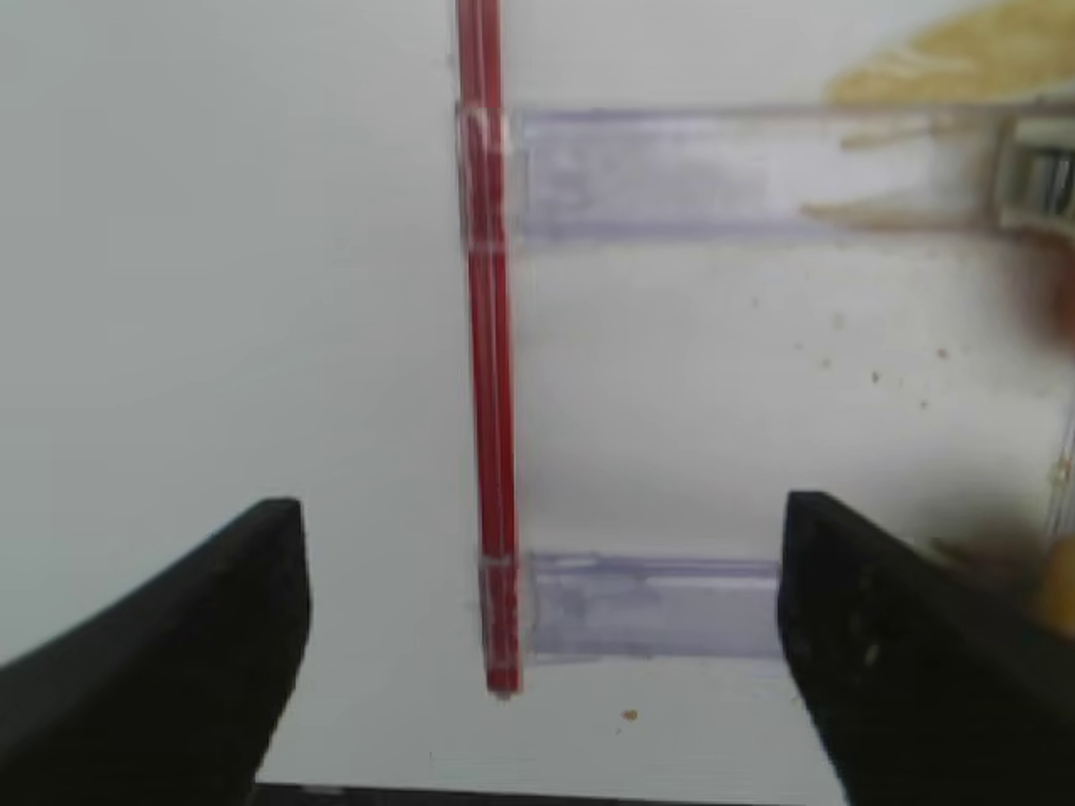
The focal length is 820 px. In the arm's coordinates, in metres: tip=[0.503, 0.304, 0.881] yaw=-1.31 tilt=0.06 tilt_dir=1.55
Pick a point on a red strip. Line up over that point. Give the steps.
Red strip: pixel (486, 368)
Where the gripper would land: (563, 320)
Error right in the image: about -0.022 m
Error up in the image: about -0.015 m
Image right, in the arm's axes = (cos(yaw), sin(yaw)) = (cos(-1.31), sin(-1.31)) = (0.258, -0.966)
Image up, in the arm's axes = (-sin(yaw), cos(yaw)) = (0.966, 0.258)
Move = error right * image right + error up * image up = -0.022 * (0.258, -0.966) + (-0.015) * (0.966, 0.258) = (-0.020, 0.017) m
New position = tip + move = (0.503, 0.304) + (-0.020, 0.017) = (0.483, 0.321) m
Distance to move = sqrt((-0.020)^2 + 0.017^2) = 0.026 m
Lined up before moving (within 0.02 m)? 0.026 >= 0.02, so no
